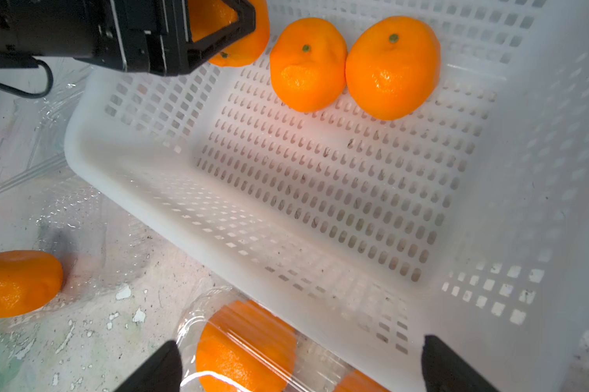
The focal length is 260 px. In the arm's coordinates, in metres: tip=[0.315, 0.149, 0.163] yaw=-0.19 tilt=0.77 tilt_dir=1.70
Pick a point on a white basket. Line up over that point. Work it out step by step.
White basket: at (200, 224)
Spot straight below the gripper: (323, 323)
Offset right in the image ≈ -0.091 m
Offset up in the image ≈ 0.056 m
Image right, in the arm's axes = (cos(yaw), sin(yaw)) = (cos(-0.19), sin(-0.19)) = (0.982, -0.189)
Image up, in the arm's axes = (-sin(yaw), cos(yaw)) = (0.189, 0.982)
Move = offset right × image right + offset up × image up = -0.091 × (0.982, -0.189) + 0.056 × (0.189, 0.982) = (-0.079, 0.072) m
Target = tip + move = (0.315, 0.149) + (-0.079, 0.072) = (0.236, 0.221) m
Length of the move = √((-0.079)² + 0.072²) = 0.107 m
Lined up before the move (within 0.02 m)? 0.107 ≥ 0.02, so no
